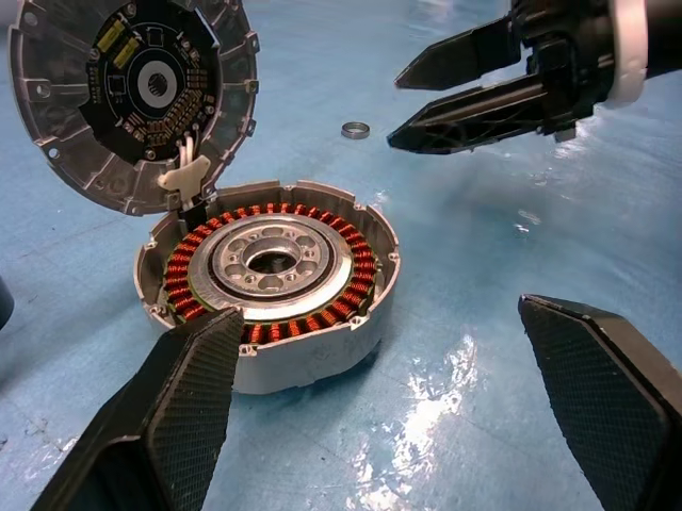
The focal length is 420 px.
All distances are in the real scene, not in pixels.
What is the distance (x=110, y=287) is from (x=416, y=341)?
0.129 m

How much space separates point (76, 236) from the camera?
0.197 m

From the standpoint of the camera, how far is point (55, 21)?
10.2cm

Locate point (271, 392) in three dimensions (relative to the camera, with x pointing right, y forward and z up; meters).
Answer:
(-0.022, 0.128, -0.041)

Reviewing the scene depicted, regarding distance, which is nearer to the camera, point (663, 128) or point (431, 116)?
point (431, 116)

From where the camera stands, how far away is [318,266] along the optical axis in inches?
5.72

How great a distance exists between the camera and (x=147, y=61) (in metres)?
0.127

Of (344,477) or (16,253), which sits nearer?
(344,477)

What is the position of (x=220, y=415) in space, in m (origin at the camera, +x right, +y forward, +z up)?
(-0.025, 0.085, -0.032)

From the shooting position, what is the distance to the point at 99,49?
11.4 cm

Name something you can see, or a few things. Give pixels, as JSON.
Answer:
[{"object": "spoked rotor", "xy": [3, 301]}]

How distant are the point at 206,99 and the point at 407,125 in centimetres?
9.6

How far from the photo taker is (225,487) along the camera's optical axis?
118mm

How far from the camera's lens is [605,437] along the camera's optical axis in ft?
0.233

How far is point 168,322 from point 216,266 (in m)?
0.024

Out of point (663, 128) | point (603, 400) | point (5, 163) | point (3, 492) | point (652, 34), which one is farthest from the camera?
point (663, 128)

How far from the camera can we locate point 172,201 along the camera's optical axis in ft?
0.492

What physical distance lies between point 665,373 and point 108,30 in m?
0.149
